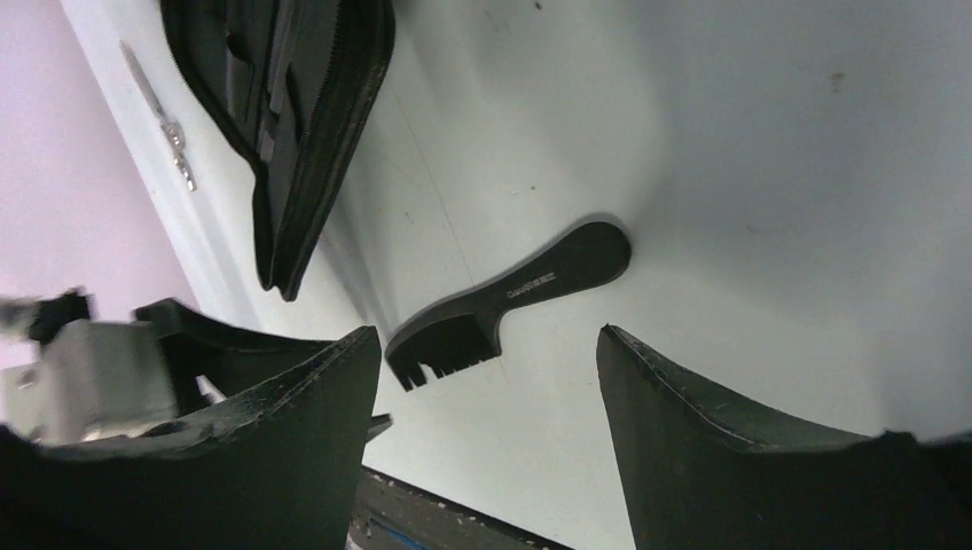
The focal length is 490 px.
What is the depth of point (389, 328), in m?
0.31
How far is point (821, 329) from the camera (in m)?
0.13
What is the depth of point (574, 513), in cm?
23.5
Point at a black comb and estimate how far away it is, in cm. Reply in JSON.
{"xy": [447, 338], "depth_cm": 25.8}
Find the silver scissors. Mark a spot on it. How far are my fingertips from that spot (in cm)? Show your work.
Where the fingertips would meet: pixel (488, 334), depth ~ 14.9 cm
Silver scissors: pixel (170, 126), depth ~ 49.8 cm
Forward = object depth - fingertip depth = 49.8 - 14.9 = 34.9 cm
Right of the fingertips ~ -32.6 cm
Down from the fingertips ~ -17.1 cm
Total distance = sqrt(forward**2 + right**2 + down**2) = sqrt(34.9**2 + (-32.6)**2 + (-17.1)**2) = 50.7 cm
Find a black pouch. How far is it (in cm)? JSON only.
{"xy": [281, 60], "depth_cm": 26.0}
